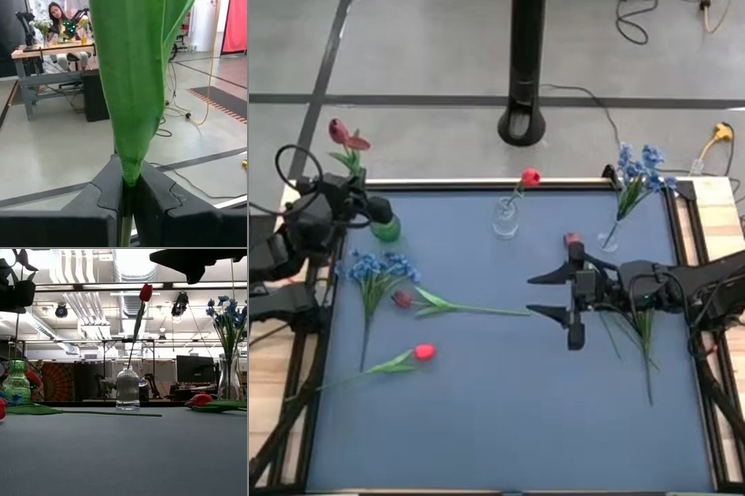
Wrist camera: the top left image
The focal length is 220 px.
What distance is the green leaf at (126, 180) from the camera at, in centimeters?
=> 8.3 centimeters
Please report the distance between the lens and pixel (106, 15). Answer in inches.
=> 2.3 inches
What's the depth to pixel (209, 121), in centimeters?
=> 260.0 centimeters
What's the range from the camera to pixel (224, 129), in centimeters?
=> 244.9 centimeters
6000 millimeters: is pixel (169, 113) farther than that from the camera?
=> No
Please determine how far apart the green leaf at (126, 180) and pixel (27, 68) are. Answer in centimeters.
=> 279.0 centimeters
